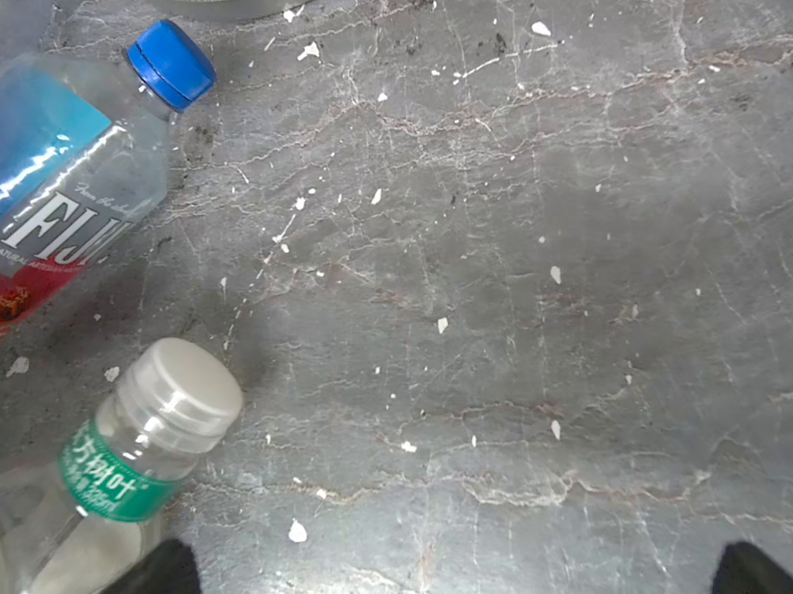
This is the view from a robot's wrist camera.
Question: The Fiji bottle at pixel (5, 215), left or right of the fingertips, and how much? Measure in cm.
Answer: 17.0 cm left

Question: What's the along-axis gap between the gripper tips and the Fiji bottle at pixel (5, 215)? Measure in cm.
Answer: 12.8 cm

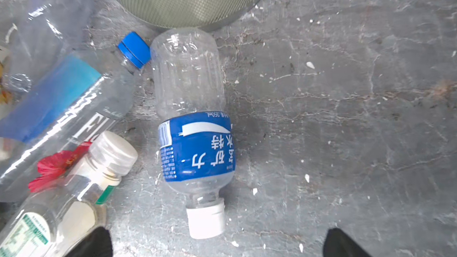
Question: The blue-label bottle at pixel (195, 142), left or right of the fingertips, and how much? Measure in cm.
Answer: 1.6 cm left

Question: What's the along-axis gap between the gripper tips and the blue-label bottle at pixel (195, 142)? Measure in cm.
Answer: 8.7 cm

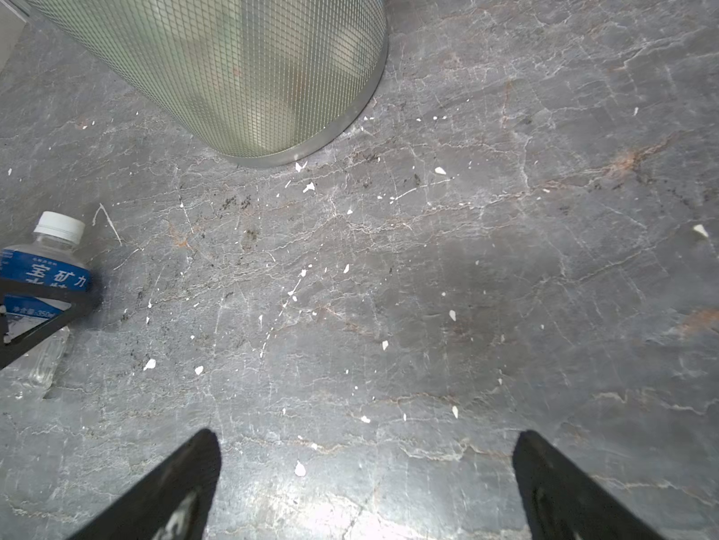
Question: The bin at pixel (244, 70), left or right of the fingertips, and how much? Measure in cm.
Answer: 7.4 cm left

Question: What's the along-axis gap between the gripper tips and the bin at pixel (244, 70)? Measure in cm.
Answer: 15.7 cm

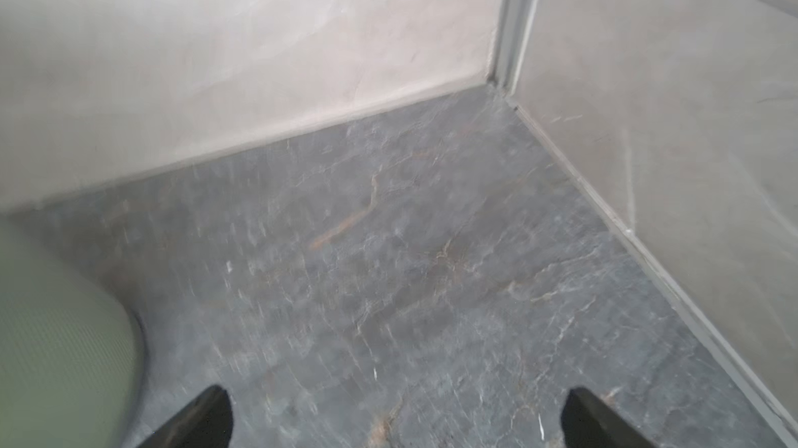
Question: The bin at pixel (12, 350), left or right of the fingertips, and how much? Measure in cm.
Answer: 22.1 cm left

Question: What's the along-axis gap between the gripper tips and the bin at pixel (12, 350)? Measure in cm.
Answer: 8.1 cm

